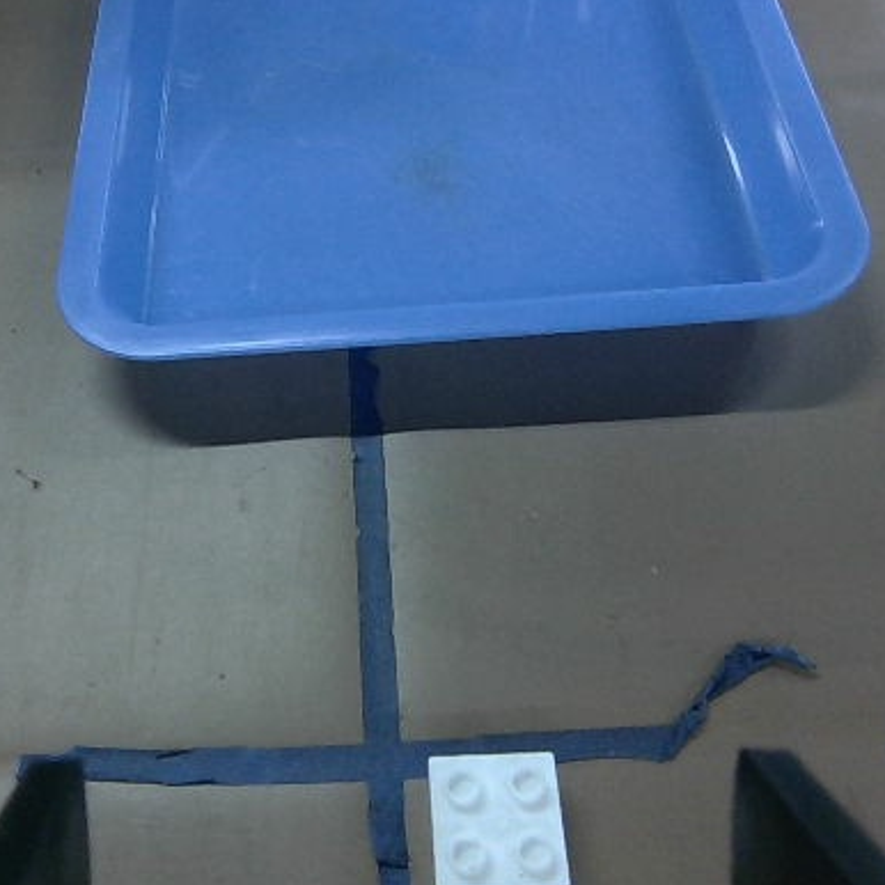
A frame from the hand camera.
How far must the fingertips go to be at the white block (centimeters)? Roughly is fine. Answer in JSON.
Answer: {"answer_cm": 12}
